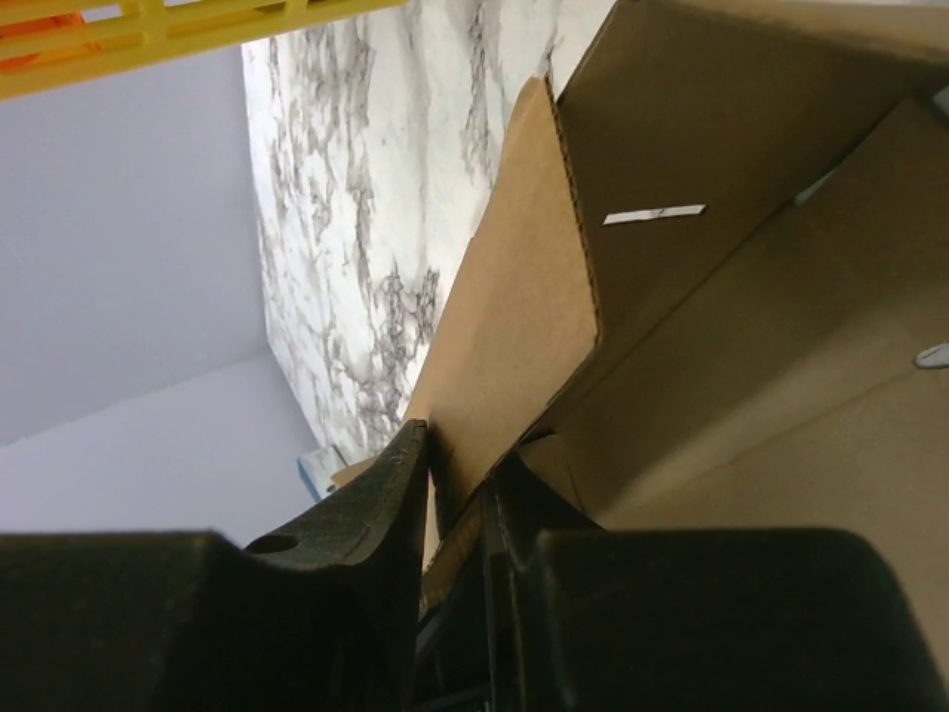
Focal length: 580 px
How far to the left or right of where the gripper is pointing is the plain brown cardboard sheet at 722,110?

2.0 inches to the right

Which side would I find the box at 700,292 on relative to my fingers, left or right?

right

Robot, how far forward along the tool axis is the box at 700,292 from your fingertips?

about 2.0 inches

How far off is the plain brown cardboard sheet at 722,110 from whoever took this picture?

about 4.3 inches

